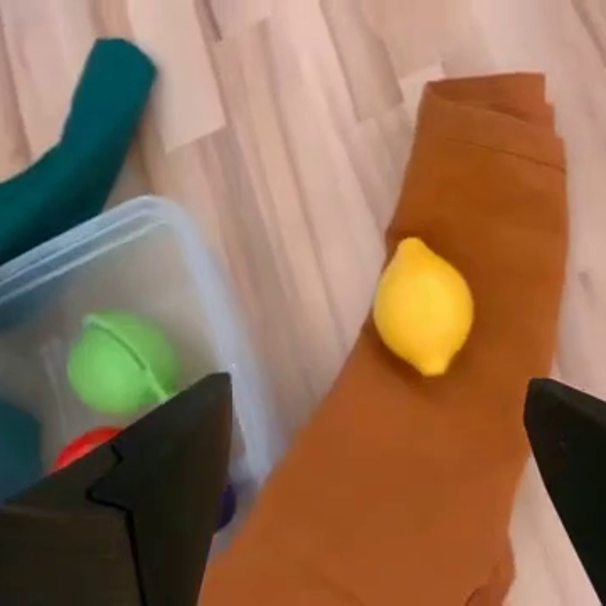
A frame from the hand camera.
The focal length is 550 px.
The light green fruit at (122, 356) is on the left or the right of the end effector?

left

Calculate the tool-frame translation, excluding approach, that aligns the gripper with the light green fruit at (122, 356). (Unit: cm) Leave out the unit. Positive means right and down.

[-10.8, 6.0]

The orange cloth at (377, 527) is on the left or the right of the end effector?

right

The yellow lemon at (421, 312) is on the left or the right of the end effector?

right

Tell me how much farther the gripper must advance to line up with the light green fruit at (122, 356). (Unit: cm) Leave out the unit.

14.5

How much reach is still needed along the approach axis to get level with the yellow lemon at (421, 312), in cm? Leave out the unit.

12.3

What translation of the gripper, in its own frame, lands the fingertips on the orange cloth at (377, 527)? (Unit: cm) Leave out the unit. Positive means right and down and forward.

[1.1, 10.0, 7.4]

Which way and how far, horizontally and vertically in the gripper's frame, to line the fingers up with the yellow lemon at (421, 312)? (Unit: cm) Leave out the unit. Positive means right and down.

[3.2, 2.8]

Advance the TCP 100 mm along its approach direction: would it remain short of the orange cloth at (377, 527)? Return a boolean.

false

